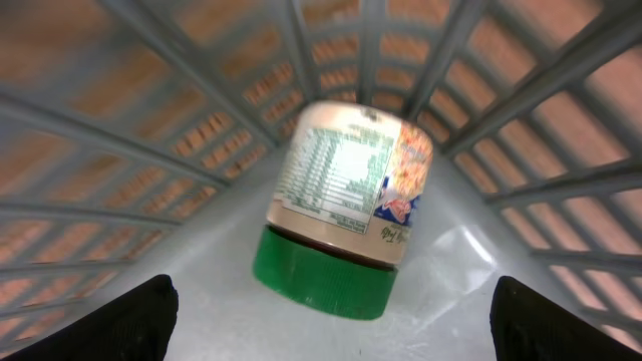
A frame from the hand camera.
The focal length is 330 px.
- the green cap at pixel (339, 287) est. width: 2.1 centimetres.
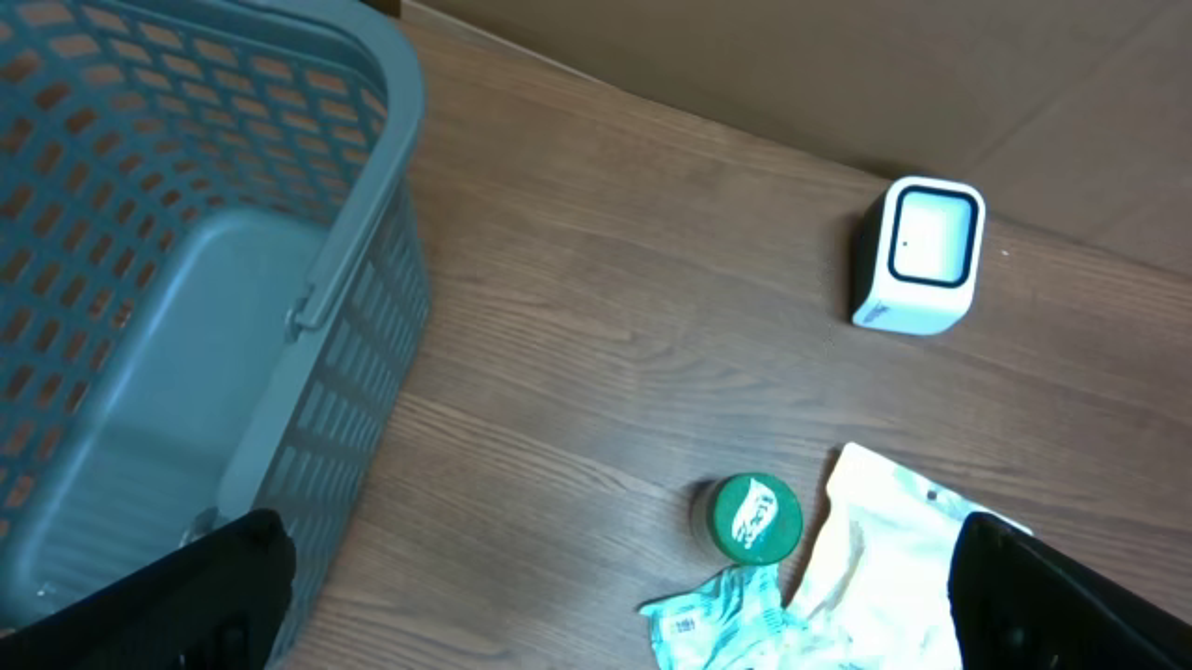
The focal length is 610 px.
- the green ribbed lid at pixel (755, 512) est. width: 6.8 centimetres.
